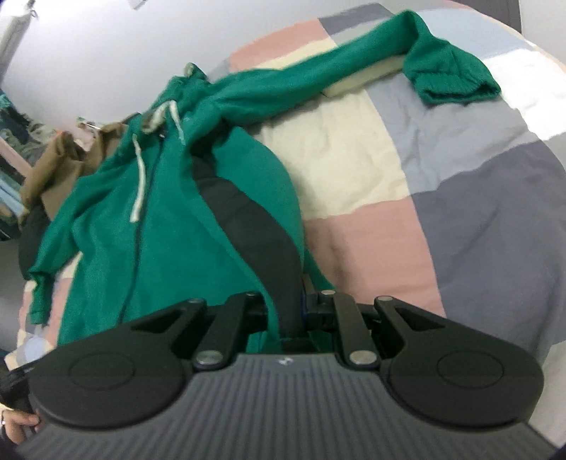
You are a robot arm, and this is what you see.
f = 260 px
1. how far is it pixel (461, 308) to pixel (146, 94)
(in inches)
~78.6 in.
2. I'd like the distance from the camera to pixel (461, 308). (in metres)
~0.136 m.
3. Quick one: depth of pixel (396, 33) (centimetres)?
~25.3 cm.
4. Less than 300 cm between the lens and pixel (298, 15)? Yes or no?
Yes.
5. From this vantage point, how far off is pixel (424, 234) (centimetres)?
~18.3 cm.
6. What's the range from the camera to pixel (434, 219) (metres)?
~0.184 m.
